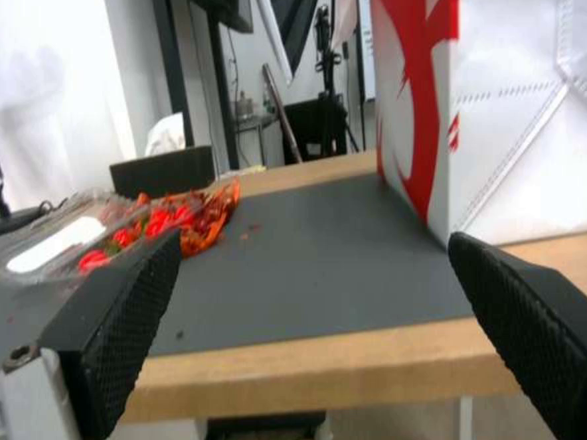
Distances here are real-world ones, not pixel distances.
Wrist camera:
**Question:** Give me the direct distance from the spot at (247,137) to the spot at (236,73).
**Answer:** 0.955 m.

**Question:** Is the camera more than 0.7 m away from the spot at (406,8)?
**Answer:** No.

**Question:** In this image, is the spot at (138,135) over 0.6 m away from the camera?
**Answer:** Yes.

